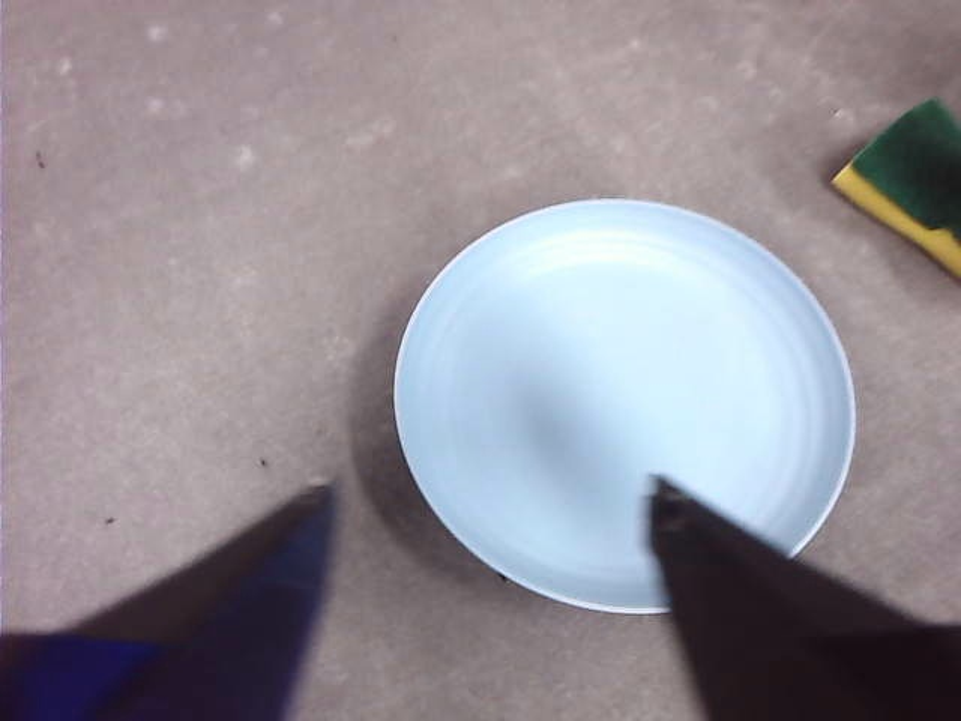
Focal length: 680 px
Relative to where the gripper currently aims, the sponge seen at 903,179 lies 0.206 meters right and 0.037 meters up.
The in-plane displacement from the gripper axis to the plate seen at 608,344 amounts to 0.058 meters right and 0.038 meters down.
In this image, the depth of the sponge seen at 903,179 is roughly 0.344 meters.
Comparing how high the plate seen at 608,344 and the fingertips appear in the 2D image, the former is higher.
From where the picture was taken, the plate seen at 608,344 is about 0.336 meters away.
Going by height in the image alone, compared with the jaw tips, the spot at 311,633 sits lower.
